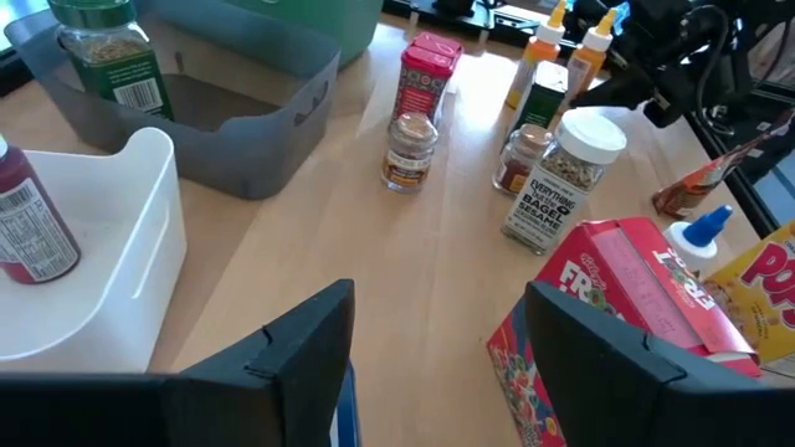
Question: In the horizontal range covered by the white-capped jar seen at [589, 143] and the green-lidded jar seen at [103, 39], is the green-lidded jar seen at [103, 39] at the right or left end?
Answer: left

Question: An instruction says 'move ___ from the white-capped jar seen at [589, 143] to reach the green-lidded jar seen at [103, 39]' in the camera's view. Which word would make it wrong, left or right?
Answer: right

Question: With y measured upward from the image's bottom edge, is the y of the yellow bottle seen at [542, 49] less than the y of the white-capped jar seen at [589, 143]?
Answer: no

Question: Could the gripper sweep through the whole left half of the photo and hit the yellow bottle seen at [542, 49]?
Answer: no

Question: If both were identical tools, which would look larger to this wrist camera, the yellow bottle seen at [542, 49] or the white-capped jar seen at [589, 143]?
Answer: the white-capped jar

